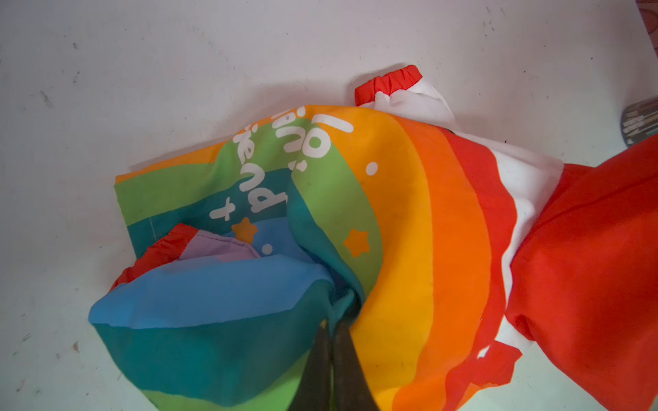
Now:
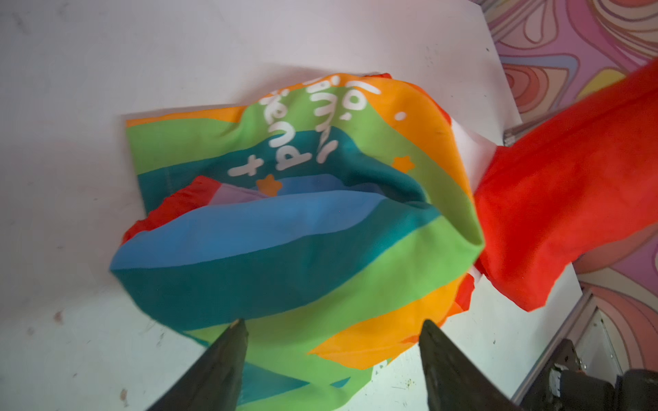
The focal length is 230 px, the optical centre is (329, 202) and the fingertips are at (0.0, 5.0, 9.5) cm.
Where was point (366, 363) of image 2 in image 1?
out of view
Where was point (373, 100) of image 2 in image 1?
[341, 142]
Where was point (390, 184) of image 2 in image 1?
[332, 268]
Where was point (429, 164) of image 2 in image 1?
[378, 253]
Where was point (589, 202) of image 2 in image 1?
out of view
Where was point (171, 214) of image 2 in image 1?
[146, 267]
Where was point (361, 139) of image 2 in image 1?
[314, 199]
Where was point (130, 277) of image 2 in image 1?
[101, 333]
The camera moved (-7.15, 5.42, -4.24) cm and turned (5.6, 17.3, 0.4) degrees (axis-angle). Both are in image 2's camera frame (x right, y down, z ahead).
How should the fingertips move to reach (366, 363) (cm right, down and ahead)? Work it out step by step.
In image 1: out of view, so can't triangulate
Estimated depth ~ 15.8 cm
Right of the camera ~ 2.5 cm
Down from the camera ~ 10.4 cm
From the fingertips = (right, down, depth) - fingertips = (2.5, 10.4, 15.8) - (0.0, 5.0, 9.5) = (2.5, 5.4, 6.3) cm
Between the fingers? no
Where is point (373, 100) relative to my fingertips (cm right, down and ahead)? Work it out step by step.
In image 1: (341, 142)
Lens distortion: small
Without the rotation = (341, 142) rotated by (-5.6, -17.3, -0.4) degrees = (270, 164)
Parallax in x = 270 - 373 = -103 px
Pixels from centre = 270 - 329 = -59 px
Depth = (focal length * move right - pixels from centre * move ahead) / parallax = (230 * (-7.15) - (-59) * (-4.24)) / (-103) = (-1644.5 - 250.16) / (-103) = -1894.66 / (-103) = 18.4 cm
Right of the camera ~ 3.5 cm
Down from the camera ~ -7.6 cm
From the fingertips = (right, down, depth) - fingertips = (3.5, -7.6, 18.4) - (0.0, 5.0, 9.5) = (3.5, -12.6, 8.9) cm
Between the fingers? no
